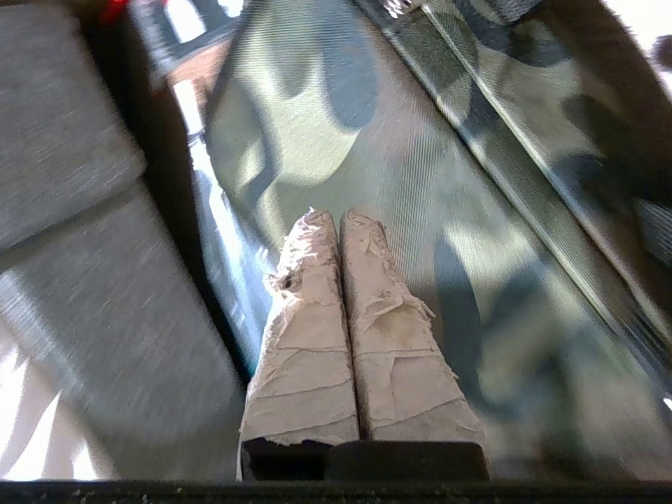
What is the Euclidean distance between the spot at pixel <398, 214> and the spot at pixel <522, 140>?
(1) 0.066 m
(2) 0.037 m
1
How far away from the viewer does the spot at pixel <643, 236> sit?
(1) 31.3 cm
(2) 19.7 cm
2
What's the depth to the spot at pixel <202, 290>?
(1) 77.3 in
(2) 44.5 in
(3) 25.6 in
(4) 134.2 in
3
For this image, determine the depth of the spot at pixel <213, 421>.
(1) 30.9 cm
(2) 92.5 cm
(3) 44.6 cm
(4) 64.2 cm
4
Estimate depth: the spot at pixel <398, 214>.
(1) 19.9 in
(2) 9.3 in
2
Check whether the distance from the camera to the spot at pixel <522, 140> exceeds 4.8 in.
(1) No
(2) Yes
2
